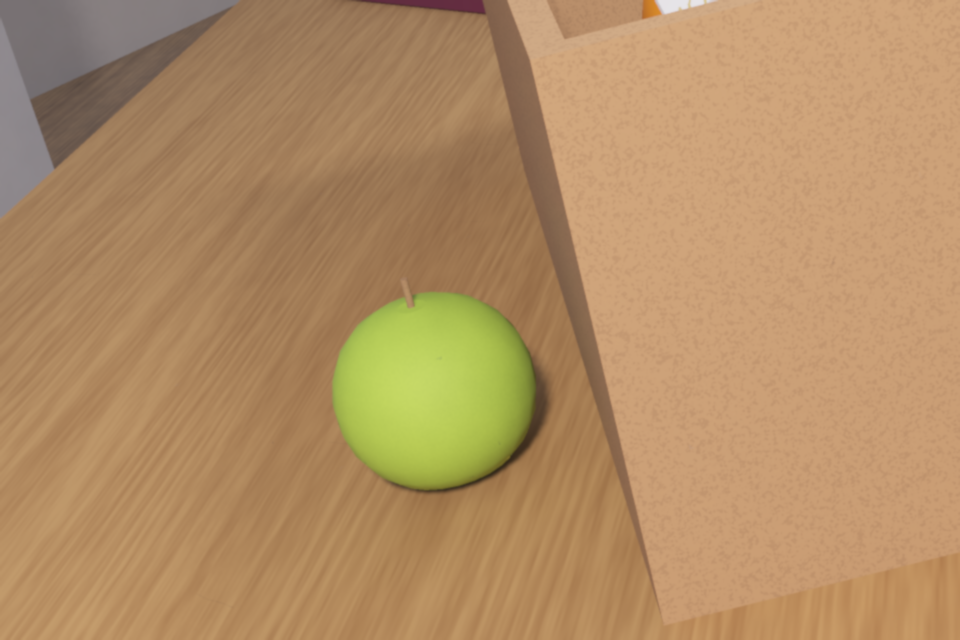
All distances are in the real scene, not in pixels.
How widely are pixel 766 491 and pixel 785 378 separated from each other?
0.113 ft

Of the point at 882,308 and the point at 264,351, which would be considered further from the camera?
the point at 264,351

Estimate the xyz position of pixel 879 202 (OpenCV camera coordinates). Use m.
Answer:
(0.103, -0.030, 0.485)

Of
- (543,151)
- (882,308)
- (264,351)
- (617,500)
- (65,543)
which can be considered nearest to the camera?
(882,308)

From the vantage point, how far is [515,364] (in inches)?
24.07

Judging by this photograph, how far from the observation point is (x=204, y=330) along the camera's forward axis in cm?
81.2

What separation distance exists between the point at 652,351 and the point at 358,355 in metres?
0.14

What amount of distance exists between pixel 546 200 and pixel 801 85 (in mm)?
177

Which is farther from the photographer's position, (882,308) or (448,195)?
(448,195)

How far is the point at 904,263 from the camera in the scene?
1.616 ft

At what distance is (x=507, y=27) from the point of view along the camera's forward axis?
1.915 ft

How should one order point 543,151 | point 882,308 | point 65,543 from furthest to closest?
point 65,543 > point 543,151 > point 882,308

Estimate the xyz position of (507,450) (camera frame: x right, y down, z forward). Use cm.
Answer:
(0.9, 4.3, 61.7)

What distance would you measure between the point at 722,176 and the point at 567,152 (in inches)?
1.60

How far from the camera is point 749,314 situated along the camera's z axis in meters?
0.49

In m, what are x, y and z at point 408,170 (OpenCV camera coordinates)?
(-0.036, -0.075, 0.939)

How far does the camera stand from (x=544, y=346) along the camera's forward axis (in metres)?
0.72

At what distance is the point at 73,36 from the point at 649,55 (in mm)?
3891

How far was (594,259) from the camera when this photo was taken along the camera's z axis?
0.48 metres

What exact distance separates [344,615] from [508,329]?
0.11 m

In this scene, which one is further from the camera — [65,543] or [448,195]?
[448,195]

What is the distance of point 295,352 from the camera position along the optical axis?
2.517ft

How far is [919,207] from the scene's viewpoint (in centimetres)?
48.7
